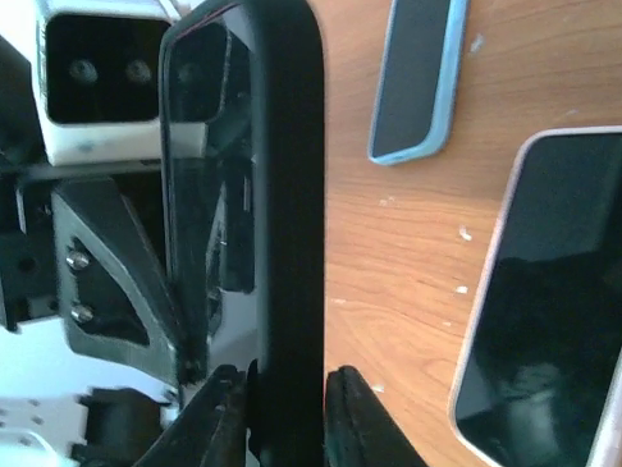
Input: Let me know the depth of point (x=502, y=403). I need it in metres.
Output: The depth is 0.226m.
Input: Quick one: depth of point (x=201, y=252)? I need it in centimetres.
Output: I'd say 12.0cm.
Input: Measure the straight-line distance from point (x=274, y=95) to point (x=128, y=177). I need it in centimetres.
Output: Roughly 12.0cm.
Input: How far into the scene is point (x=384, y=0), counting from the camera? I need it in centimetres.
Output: Depth: 42.9cm.
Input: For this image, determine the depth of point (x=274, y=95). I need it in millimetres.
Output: The depth is 73mm.
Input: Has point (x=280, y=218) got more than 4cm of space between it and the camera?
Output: Yes.
